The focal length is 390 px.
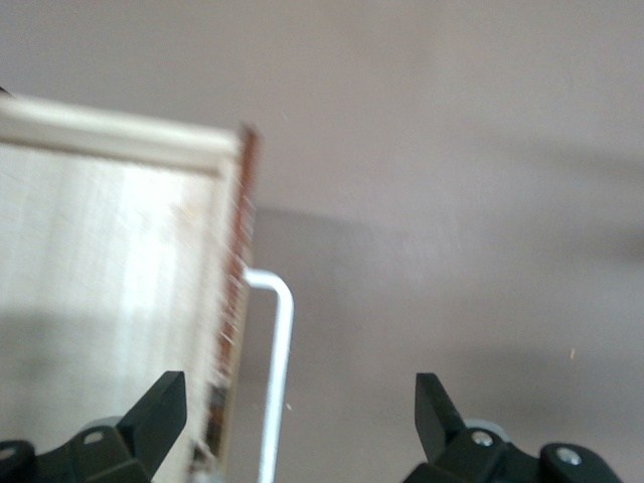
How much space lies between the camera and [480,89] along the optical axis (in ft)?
1.461

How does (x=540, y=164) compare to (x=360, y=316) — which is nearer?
(x=360, y=316)

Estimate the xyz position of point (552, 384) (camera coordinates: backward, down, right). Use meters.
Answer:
(-0.423, 0.152, 0.249)

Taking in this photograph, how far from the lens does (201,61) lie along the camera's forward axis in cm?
40.0

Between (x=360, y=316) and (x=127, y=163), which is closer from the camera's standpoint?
(x=127, y=163)

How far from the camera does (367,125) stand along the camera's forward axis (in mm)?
420

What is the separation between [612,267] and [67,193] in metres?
0.543

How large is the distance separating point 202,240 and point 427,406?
19.2cm

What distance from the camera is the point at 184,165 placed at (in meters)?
0.267

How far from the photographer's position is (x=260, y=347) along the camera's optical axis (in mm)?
382

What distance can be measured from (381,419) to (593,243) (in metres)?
0.315

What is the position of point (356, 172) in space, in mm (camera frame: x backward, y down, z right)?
(-413, -78, 33)

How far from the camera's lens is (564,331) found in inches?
16.99

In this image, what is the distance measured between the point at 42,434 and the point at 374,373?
274 millimetres

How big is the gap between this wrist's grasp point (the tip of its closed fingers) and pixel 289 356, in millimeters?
227

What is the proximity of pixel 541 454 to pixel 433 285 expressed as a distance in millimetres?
317

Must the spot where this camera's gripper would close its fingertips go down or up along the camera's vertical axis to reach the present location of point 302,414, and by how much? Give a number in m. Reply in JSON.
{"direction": "down", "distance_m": 0.103}

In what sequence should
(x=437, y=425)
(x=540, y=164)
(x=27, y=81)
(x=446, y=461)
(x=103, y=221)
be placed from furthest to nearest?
(x=540, y=164), (x=27, y=81), (x=103, y=221), (x=437, y=425), (x=446, y=461)

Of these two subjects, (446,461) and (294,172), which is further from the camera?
(294,172)

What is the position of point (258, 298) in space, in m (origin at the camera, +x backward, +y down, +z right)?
(-0.386, 0.052, -0.066)

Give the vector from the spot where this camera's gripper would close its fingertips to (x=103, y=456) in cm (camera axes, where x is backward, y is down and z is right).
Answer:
(6.8, -1.0, -4.5)

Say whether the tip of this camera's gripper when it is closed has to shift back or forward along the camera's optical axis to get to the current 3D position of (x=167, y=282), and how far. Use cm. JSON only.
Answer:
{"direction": "forward", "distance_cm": 10.1}

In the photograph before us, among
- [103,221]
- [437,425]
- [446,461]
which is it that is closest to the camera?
[446,461]

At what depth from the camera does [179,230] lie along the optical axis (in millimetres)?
269

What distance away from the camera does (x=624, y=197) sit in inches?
18.13

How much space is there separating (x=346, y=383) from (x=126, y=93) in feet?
1.196

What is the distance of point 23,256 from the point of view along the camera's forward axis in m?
0.253
